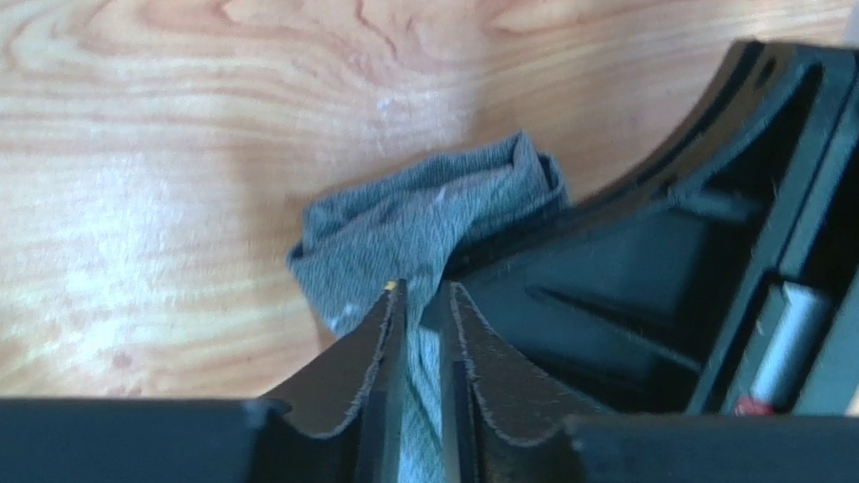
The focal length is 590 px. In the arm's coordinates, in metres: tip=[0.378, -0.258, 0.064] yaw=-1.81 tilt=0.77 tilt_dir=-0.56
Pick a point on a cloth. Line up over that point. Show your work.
Cloth: pixel (384, 230)
Where the gripper would land: (397, 274)
Offset right in the image: about -0.003 m
Offset up in the image: about 0.013 m
Image right, in the arm's axes = (cos(yaw), sin(yaw)) = (cos(-1.81), sin(-1.81)) = (-0.237, -0.972)
Image up, in the arm's axes = (-sin(yaw), cos(yaw)) = (0.972, -0.237)
Move = offset right * image right + offset up * image up = -0.003 * (-0.237, -0.972) + 0.013 * (0.972, -0.237) = (0.013, 0.000) m
Goal = tip + move = (0.378, -0.258) + (0.013, 0.000) = (0.391, -0.258) m
Length of the move = sqrt(0.013^2 + 0.000^2) = 0.013 m
Lined up before the move (within 0.02 m)? 0.013 < 0.02, so yes
